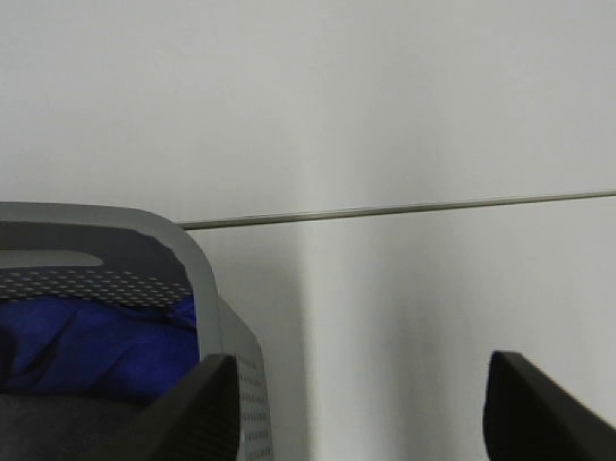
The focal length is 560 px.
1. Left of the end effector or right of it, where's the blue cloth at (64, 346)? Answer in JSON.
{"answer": "left"}
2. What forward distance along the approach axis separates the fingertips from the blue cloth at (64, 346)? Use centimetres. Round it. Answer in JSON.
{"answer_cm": 21}
